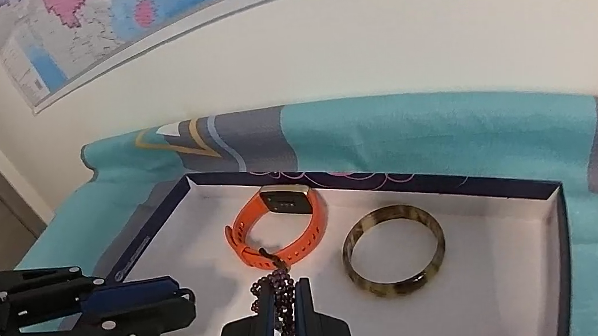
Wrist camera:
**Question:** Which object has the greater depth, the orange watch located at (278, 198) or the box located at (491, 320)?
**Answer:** The orange watch, I'd say.

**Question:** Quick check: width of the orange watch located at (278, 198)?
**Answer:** Probably around 6.7 centimeters.

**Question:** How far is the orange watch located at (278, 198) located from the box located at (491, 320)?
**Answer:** Best guess: 16.4 centimeters.

